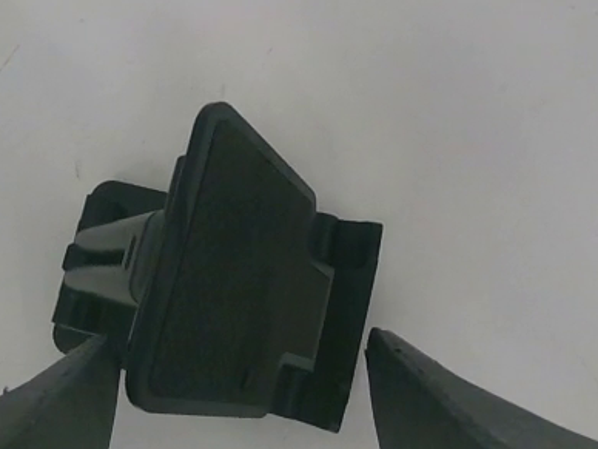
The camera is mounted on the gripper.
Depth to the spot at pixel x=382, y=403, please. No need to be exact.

Its depth is about 13cm.

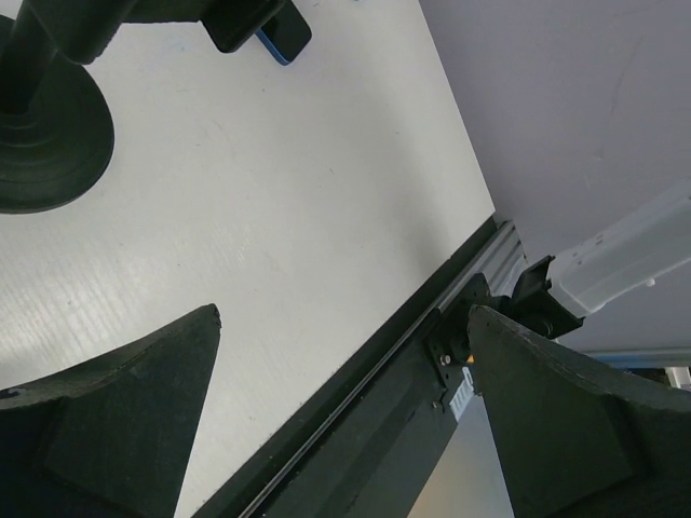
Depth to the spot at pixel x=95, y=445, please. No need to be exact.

Its depth is about 8cm.

